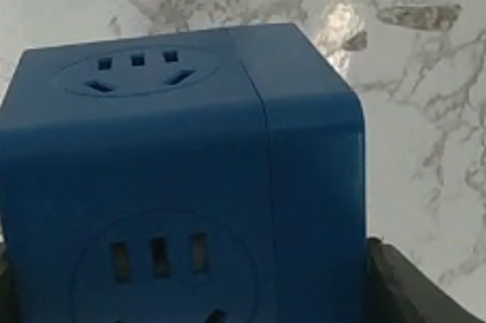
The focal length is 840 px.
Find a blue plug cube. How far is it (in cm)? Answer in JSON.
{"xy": [181, 179], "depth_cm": 12.7}
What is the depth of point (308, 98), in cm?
13.1
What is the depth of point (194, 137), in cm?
12.6
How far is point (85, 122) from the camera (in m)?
0.127
